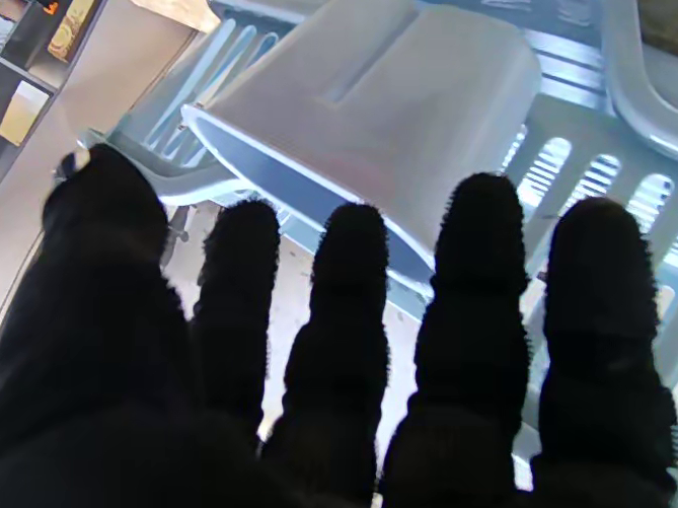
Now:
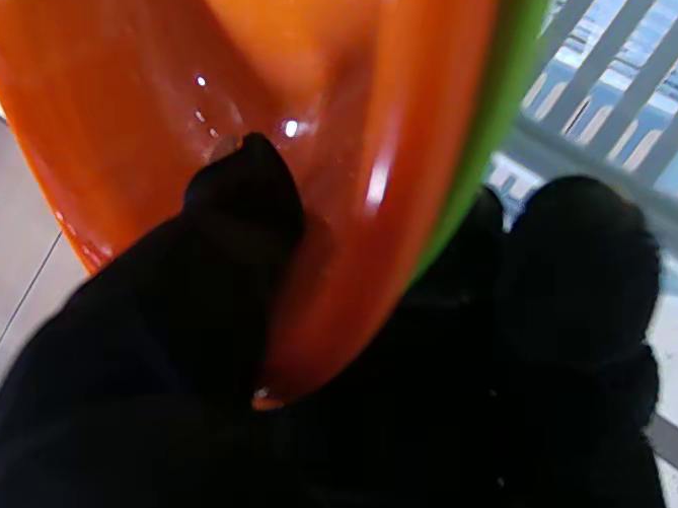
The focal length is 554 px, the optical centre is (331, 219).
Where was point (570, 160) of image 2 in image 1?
hidden
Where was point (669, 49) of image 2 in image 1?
out of view
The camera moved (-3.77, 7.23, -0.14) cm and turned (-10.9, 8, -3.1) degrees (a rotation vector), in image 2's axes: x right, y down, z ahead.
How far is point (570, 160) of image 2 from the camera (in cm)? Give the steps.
Same point in image 1: hidden, so can't triangulate
Depth ≈ 22.2 cm
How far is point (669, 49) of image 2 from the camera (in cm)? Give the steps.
Same point in image 1: out of view, so can't triangulate
Depth ≈ 22.7 cm
